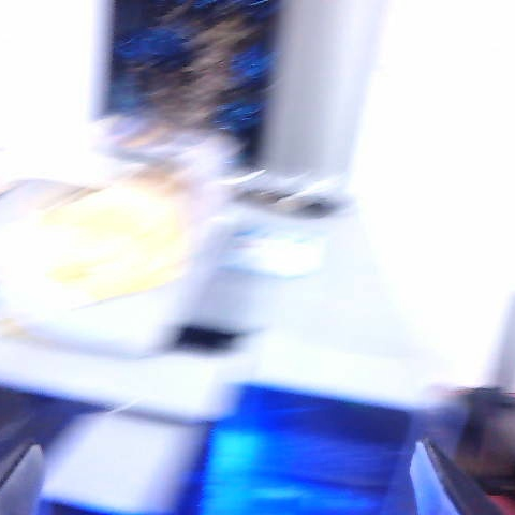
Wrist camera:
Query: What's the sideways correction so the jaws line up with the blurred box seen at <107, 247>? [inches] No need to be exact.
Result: 2 left
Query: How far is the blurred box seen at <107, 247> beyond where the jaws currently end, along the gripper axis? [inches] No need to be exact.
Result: 4
